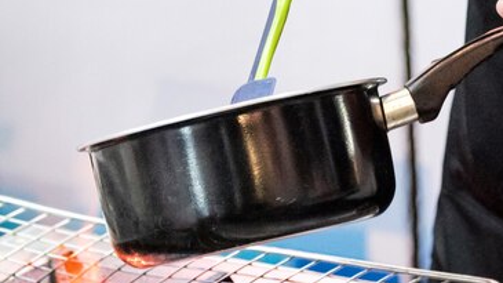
lens-to-pixel (360, 89) distance = 116.1 centimeters.
viewer distance to the pot rim @ (229, 111) = 112.0 centimeters.
estimated depth of the black saucepan @ (269, 162) = 113.9 centimeters.
pixel (185, 174) range from camera = 114.1 centimeters.
camera range to pixel (343, 144) = 115.8 centimeters.
the pot rim @ (229, 111) to the black saucepan @ (269, 162) straight line = 3.9 centimeters.
pixel (270, 220) depth (from camera) = 115.1 centimeters.
distance from pixel (270, 220) to pixel (185, 174) = 5.2 centimeters.
